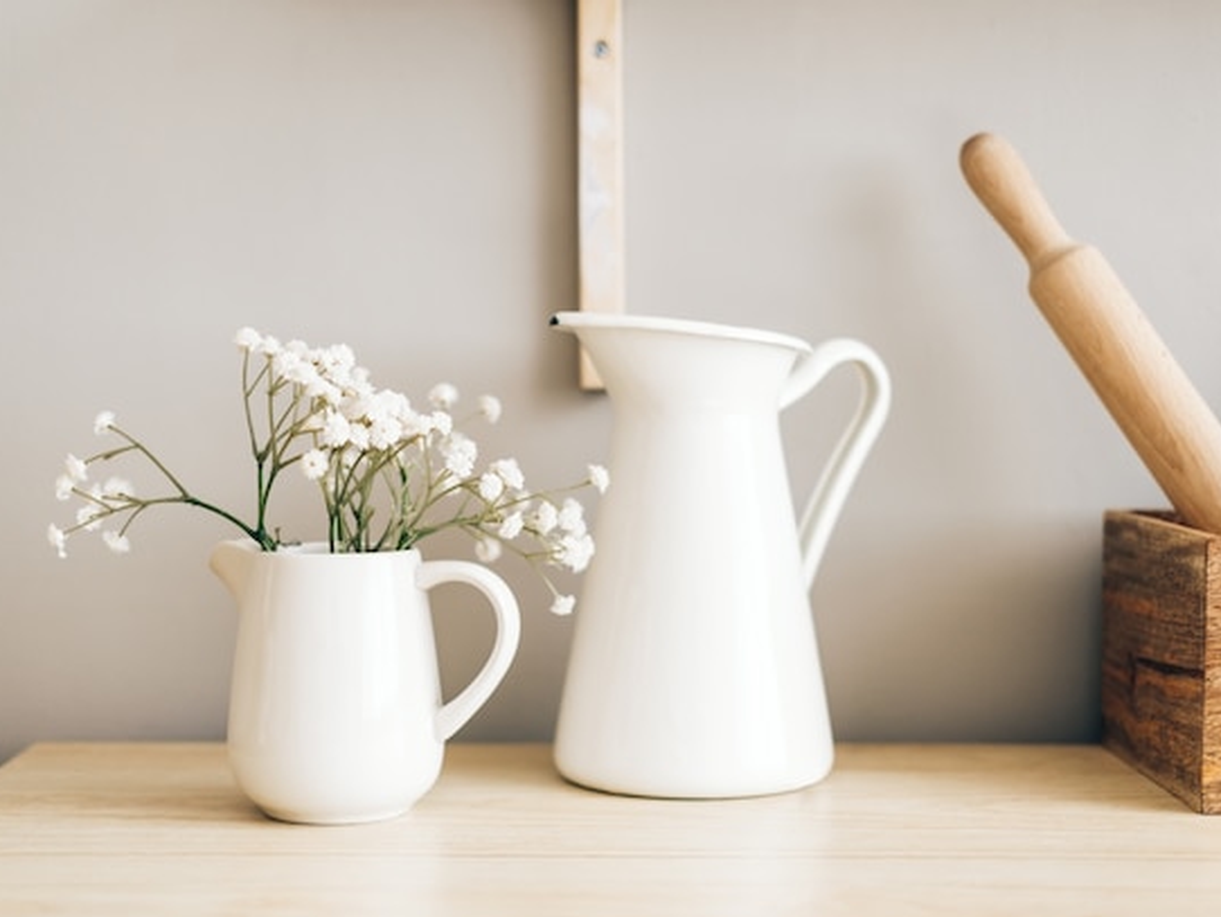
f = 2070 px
> Grasp planning: width of the small white pitcher located at x=345, y=677, in cm? Digits only.
12.1
> Determine the distance from the small white pitcher located at x=345, y=677 to the wooden rolling pin located at x=1123, y=354. Give it in cm. Digits only.
39.1
> how long the large white pitcher located at x=706, y=562 in real life
Give it in cm. Digits only.
21.7
> Quick question, how long is the pitcher handle located at x=848, y=444, in cm? Digits only.
12.2
> The length of the flower bouquet located at x=350, y=469 is what, in cm? Digits only.
24.5
